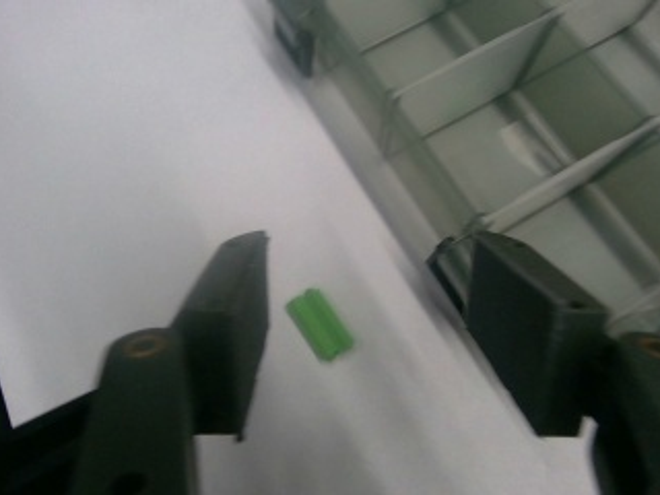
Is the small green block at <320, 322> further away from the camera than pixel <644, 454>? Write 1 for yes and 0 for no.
1

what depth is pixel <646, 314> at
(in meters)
0.132

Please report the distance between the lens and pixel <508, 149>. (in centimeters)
17.7

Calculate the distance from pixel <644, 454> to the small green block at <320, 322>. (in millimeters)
113

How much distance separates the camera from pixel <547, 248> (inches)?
6.5

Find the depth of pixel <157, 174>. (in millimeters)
183

